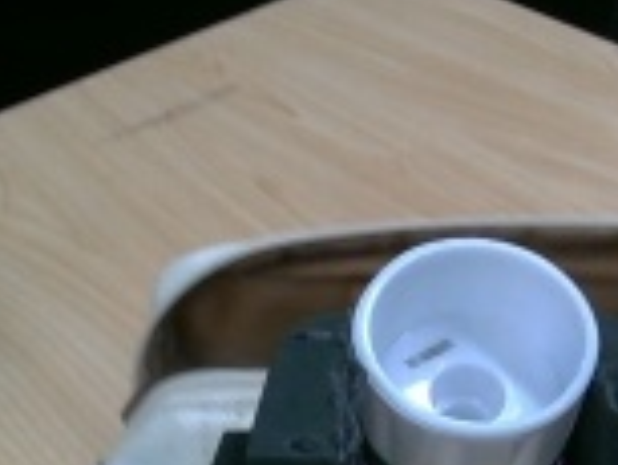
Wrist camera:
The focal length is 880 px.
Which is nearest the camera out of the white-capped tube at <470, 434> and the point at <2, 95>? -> the white-capped tube at <470, 434>
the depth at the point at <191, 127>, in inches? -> 20.0 in
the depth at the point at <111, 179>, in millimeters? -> 473 mm
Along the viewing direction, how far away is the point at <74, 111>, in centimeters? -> 53.1 cm
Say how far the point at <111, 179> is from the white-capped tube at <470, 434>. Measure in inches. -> 16.1 in
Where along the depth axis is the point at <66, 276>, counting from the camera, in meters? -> 0.413 m
